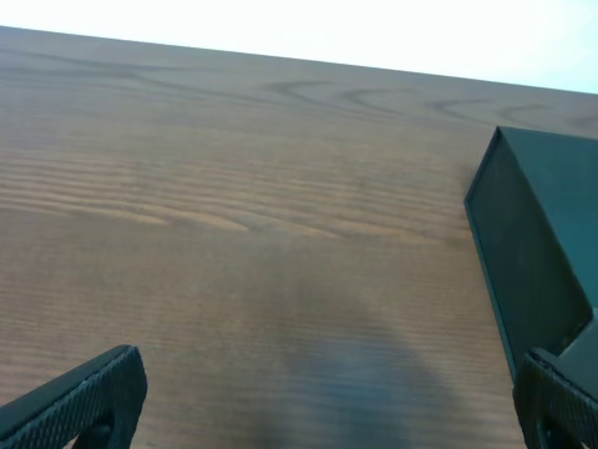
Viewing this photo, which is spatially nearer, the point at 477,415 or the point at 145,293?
the point at 477,415

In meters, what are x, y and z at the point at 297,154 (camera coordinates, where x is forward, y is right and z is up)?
(0.409, -0.001, 0.071)

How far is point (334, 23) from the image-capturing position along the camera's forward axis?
0.564 meters

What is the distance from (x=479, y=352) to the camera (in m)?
0.257

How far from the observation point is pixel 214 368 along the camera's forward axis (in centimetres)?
24.1

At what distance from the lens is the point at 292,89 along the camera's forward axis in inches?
20.20

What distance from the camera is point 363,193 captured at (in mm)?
369

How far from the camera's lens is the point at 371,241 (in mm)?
325

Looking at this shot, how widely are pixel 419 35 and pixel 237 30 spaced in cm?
25.9

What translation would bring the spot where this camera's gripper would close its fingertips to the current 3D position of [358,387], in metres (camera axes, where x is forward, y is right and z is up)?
(0.141, 0.029, -0.062)

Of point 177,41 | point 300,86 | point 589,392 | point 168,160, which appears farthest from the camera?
point 177,41

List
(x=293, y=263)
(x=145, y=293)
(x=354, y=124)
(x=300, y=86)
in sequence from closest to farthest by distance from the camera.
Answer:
(x=145, y=293), (x=293, y=263), (x=354, y=124), (x=300, y=86)

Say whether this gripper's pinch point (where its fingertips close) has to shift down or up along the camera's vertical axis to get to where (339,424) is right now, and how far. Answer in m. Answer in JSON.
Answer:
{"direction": "down", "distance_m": 0.076}

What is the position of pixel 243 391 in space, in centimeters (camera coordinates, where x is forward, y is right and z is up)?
(23.2, -3.1, -9.5)

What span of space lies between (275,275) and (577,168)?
22.7cm

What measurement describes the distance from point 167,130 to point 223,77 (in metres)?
0.140

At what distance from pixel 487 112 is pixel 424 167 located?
0.180m

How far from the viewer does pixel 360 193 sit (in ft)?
1.209

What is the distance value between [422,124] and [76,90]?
0.398 m

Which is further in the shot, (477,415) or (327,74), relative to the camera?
(327,74)

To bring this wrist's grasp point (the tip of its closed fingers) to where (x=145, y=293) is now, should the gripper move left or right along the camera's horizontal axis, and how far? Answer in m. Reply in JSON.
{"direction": "left", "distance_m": 0.108}

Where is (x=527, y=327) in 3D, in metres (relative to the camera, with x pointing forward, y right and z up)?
(0.234, 0.138, -0.062)

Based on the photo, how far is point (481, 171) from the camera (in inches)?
13.21

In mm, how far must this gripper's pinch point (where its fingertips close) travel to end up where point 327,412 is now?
149

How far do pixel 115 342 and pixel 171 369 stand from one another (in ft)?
0.132

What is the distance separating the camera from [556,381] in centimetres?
7.6

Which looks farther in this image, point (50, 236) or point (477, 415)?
point (50, 236)
